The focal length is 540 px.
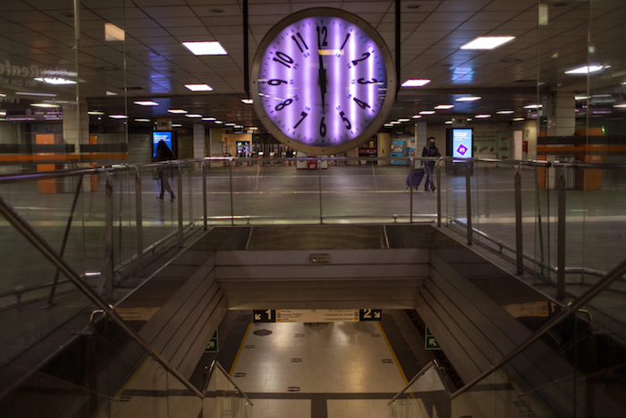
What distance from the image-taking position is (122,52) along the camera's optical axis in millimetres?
10469

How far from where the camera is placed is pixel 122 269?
4359 mm

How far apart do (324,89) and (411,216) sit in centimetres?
548

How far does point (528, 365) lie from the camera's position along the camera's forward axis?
337cm

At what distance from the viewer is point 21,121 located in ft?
18.1

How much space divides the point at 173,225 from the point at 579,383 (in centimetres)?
465

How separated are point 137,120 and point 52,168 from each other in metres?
27.6

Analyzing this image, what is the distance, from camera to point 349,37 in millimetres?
3113

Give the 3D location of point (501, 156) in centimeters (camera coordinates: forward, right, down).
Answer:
(4225, 1483, -416)

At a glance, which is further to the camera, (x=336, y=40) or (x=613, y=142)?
(x=613, y=142)

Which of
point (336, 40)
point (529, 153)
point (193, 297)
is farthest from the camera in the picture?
point (529, 153)

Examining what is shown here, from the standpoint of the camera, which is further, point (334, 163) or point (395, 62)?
point (334, 163)

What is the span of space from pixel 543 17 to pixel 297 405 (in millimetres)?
7640

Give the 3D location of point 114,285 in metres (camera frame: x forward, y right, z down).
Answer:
(4.20, -1.55, 0.60)

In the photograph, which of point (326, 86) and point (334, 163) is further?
point (334, 163)

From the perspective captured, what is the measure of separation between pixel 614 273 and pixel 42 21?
25.9 feet

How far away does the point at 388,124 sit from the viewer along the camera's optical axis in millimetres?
41625

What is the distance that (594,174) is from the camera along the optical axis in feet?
12.9

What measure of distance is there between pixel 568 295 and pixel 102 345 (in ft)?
10.6

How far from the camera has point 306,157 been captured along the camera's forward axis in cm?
841

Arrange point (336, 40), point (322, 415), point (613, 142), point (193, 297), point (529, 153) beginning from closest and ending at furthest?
point (336, 40) < point (613, 142) < point (193, 297) < point (322, 415) < point (529, 153)

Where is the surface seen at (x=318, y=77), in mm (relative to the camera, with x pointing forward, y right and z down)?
(3121, 34, -765)

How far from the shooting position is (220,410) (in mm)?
6789
